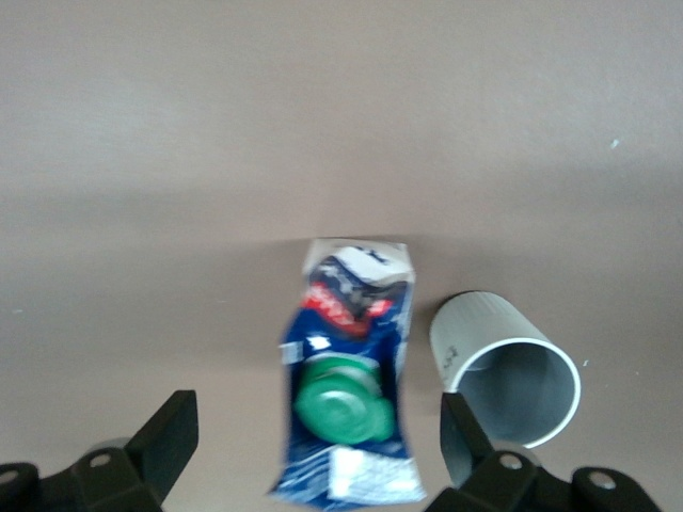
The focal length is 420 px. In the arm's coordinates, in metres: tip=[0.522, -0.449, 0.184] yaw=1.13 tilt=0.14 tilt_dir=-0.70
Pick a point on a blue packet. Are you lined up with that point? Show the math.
Blue packet: at (350, 374)
Where the gripper would land: (318, 416)
Gap right in the picture: about 0.013 m
Gap up in the picture: about 0.018 m
Picture right, in the arm's axes = (cos(yaw), sin(yaw)) = (cos(1.13), sin(1.13)) = (0.427, 0.904)
Picture up, in the arm's axes = (-sin(yaw), cos(yaw)) = (-0.904, 0.427)
Move = gap right * picture right + gap up * picture up = 0.013 * (0.427, 0.904) + 0.018 * (-0.904, 0.427) = (-0.011, 0.019) m
New position = tip + move = (0.522, -0.449) + (-0.011, 0.019) = (0.511, -0.430) m
Length of the move = sqrt((-0.011)^2 + 0.019^2) = 0.022 m
Lined up (within 0.02 m)? 0.022 >= 0.02, so no
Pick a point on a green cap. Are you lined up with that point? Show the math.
Green cap: at (344, 399)
Where the gripper would land: (318, 416)
Gap right in the picture: about 0.011 m
Gap up in the picture: about 0.011 m
Picture right, in the arm's axes = (cos(yaw), sin(yaw)) = (cos(1.13), sin(1.13)) = (0.427, 0.904)
Picture up, in the arm's axes = (-sin(yaw), cos(yaw)) = (-0.904, 0.427)
Move = gap right * picture right + gap up * picture up = 0.011 * (0.427, 0.904) + 0.011 * (-0.904, 0.427) = (-0.005, 0.015) m
New position = tip + move = (0.522, -0.449) + (-0.005, 0.015) = (0.517, -0.434) m
Length of the move = sqrt((-0.005)^2 + 0.015^2) = 0.016 m
Lined up (within 0.02 m)? 0.016 < 0.02, so yes
